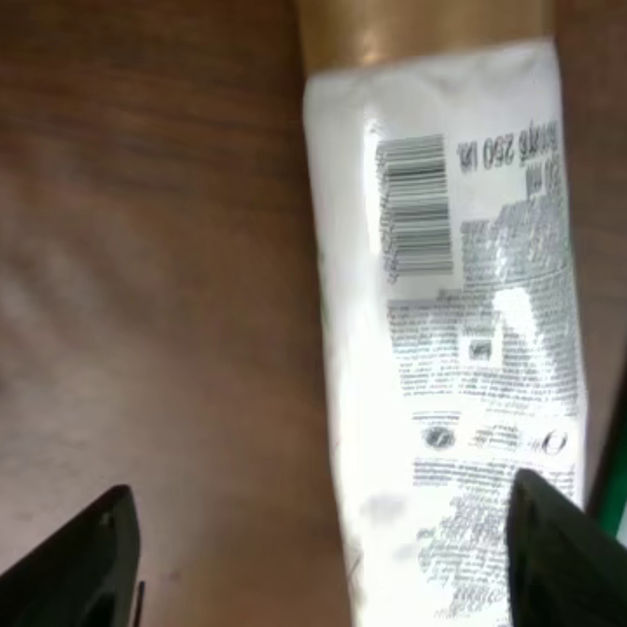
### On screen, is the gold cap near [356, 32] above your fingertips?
Yes.

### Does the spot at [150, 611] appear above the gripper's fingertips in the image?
No.

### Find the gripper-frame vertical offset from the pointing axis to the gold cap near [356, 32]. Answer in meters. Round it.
0.07 m up.

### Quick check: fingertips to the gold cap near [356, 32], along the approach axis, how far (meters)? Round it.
About 0.04 m.

